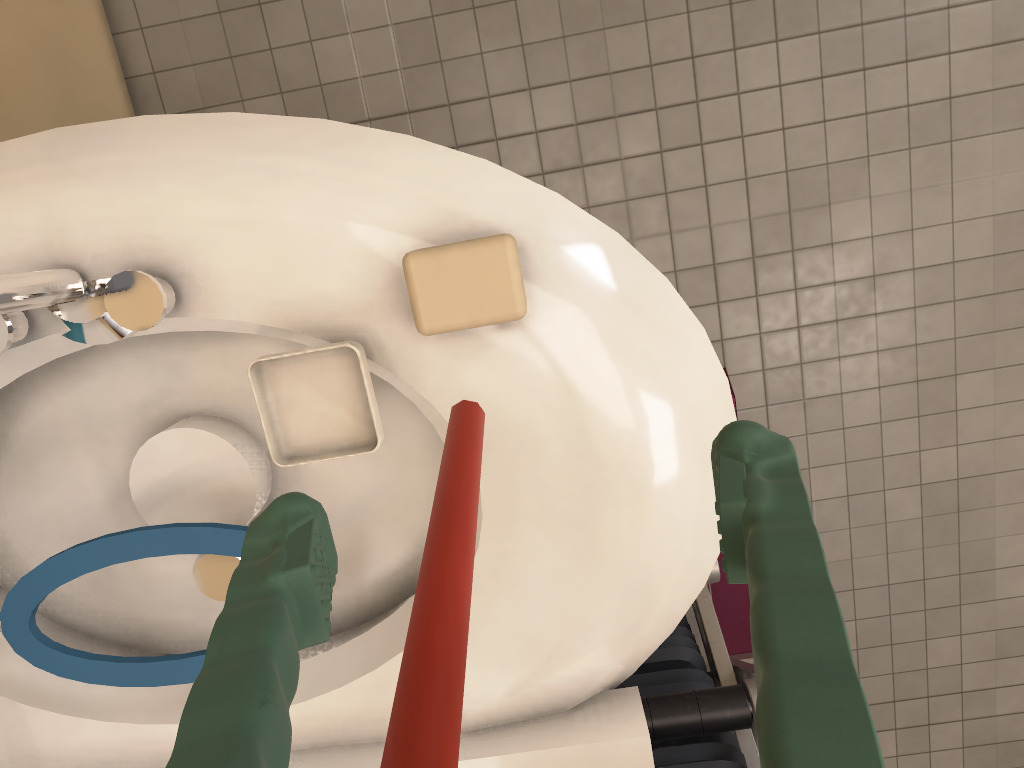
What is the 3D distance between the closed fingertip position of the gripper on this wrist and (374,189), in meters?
0.374

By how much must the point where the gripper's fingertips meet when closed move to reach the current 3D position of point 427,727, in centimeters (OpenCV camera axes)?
(-2.3, 5.5, -0.6)

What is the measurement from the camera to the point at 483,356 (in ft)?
1.681

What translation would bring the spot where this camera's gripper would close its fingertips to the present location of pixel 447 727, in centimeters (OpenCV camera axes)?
(-1.8, 5.7, -0.3)

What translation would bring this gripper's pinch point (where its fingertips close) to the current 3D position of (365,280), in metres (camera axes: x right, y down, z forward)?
(-0.112, -0.108, 0.327)

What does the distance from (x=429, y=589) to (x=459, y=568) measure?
0.048ft

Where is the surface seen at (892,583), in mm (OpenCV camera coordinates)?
(882, 462, 1535)

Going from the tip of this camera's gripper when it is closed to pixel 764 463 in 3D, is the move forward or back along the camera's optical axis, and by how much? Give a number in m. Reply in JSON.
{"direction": "back", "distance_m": 0.026}

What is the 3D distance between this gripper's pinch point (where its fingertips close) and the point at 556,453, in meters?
0.361

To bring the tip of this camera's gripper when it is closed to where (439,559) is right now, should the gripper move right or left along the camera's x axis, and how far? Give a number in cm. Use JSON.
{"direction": "left", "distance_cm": 2.7}

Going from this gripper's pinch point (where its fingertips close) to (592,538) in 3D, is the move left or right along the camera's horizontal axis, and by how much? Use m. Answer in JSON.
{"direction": "right", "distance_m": 0.064}

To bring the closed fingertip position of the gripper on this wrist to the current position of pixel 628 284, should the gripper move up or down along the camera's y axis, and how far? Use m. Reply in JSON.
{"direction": "up", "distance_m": 0.108}

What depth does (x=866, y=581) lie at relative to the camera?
5.037 feet

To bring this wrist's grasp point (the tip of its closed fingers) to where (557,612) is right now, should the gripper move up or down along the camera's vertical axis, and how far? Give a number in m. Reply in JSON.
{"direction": "down", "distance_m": 0.163}

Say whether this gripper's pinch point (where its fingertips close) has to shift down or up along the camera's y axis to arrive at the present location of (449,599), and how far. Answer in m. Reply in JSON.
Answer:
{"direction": "down", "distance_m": 0.038}

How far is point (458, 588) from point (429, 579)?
0.011m

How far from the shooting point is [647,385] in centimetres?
51.7

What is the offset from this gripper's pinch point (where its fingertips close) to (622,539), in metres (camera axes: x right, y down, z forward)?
(0.089, 0.097, 0.372)

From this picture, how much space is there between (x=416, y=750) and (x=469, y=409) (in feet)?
0.666

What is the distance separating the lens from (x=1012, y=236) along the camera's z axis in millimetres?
1345
